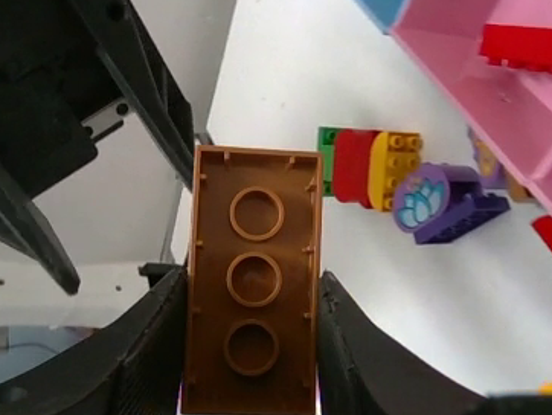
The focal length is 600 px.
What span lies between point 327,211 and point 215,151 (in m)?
0.459

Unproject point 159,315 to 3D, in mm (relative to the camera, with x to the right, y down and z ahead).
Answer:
(-22, 20, 111)

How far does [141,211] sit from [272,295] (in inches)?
36.97

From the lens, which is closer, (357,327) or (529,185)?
(357,327)

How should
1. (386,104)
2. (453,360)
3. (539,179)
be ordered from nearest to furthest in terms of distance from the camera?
(539,179) → (453,360) → (386,104)

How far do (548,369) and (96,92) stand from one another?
1.004ft

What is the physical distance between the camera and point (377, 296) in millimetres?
522

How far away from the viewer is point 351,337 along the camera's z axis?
99 millimetres

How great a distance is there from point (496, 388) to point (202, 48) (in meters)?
0.661

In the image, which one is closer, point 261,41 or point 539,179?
point 539,179

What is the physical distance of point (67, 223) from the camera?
1008mm

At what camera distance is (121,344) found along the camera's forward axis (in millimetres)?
95

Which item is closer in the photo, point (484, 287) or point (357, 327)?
point (357, 327)

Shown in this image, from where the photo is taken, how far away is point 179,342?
0.127 meters

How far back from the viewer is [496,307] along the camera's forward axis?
40.0 cm

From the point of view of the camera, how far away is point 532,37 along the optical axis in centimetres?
33.2

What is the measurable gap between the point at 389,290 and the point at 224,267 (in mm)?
385

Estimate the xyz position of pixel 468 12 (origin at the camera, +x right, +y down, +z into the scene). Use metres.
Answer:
(0.126, -0.127, 0.390)

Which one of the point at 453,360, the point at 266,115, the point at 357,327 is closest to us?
the point at 357,327

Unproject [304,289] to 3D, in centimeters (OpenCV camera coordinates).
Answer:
(0.7, 1.9, 14.2)

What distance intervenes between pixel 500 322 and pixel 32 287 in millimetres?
427

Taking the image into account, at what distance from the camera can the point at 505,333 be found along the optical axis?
1.291ft

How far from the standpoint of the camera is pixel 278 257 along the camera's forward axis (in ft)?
0.467
